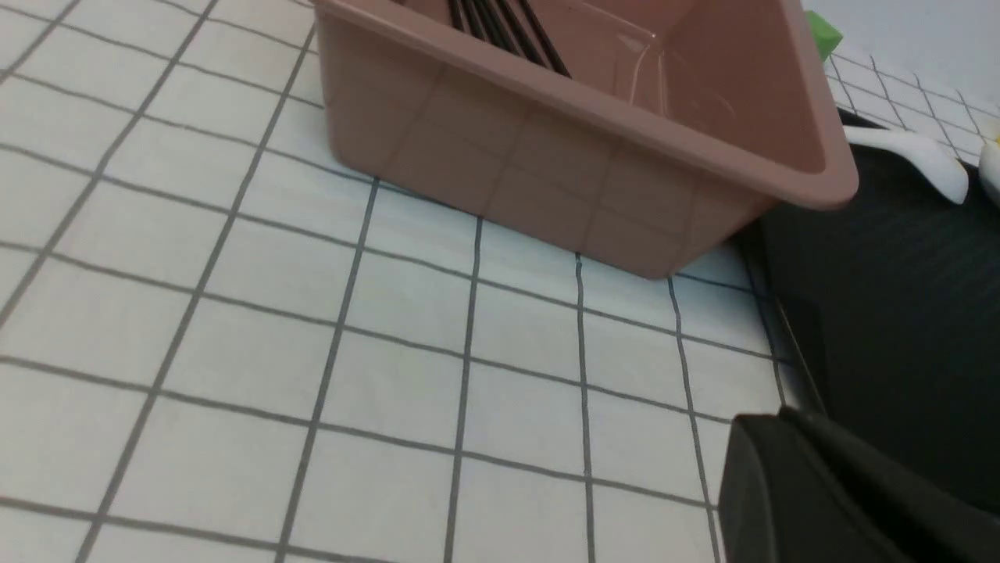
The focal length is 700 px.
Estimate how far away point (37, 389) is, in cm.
20.6
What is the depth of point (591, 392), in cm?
27.8
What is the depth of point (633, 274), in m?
0.332
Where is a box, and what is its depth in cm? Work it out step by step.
Pixel: (562, 164)
Endpoints: (329, 139), (844, 139)
Size in pixels = 844 − 329 = 515 px
True size ≈ 21.1 cm
Depth = focal length × true size / size in pixels = 700 × 21.1 / 515 = 28.7 cm
